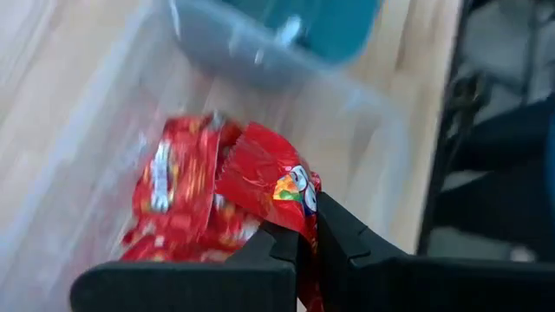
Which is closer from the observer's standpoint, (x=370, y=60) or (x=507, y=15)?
(x=370, y=60)

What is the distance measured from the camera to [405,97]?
399 millimetres

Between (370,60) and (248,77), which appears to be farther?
(370,60)

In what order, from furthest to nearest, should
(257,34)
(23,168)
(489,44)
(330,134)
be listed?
1. (489,44)
2. (330,134)
3. (257,34)
4. (23,168)

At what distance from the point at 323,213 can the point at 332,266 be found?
18mm

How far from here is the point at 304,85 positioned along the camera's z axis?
34.4 cm

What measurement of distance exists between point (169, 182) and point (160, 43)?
0.155 metres

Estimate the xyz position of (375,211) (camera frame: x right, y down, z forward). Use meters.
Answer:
(0.126, 0.068, 0.364)

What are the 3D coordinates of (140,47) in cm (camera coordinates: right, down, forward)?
(-14.2, -11.4, 28.6)

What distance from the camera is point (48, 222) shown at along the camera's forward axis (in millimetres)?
246

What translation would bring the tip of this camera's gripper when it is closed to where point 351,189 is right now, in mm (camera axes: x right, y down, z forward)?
(81, 20, 245)

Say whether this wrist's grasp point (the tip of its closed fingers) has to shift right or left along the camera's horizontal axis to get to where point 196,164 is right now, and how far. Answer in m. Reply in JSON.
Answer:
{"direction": "left", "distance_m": 0.080}

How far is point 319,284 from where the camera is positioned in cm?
8.3

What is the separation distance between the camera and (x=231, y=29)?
12.35 inches

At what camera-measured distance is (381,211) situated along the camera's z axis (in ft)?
1.206

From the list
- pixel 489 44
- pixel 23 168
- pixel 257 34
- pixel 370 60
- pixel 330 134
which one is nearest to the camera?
pixel 23 168

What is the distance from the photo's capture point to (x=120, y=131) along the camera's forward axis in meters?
0.272

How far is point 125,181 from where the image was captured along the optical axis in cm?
27.0

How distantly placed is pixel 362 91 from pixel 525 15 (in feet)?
7.002

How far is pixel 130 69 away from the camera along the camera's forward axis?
281 millimetres

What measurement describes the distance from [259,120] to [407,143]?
0.705ft

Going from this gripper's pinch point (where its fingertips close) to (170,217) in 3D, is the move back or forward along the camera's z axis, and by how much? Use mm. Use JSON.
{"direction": "forward", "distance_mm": 124}

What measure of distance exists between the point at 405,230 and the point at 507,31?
6.445ft

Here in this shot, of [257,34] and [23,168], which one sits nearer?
[23,168]

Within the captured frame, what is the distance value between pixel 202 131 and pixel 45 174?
149 mm

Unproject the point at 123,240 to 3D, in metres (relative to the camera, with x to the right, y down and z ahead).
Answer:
(-0.144, 0.076, 0.258)

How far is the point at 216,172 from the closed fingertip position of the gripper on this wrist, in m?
0.143
